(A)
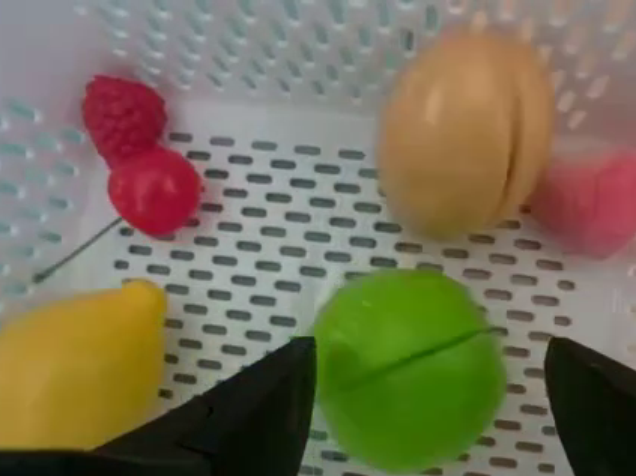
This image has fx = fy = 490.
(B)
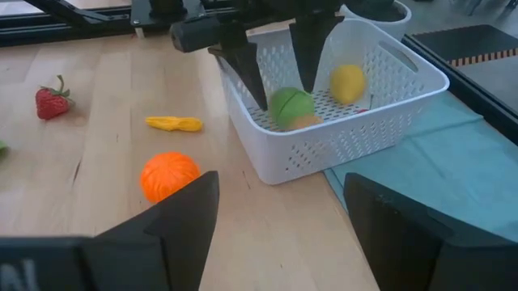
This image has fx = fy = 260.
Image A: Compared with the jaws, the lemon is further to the left in the image.
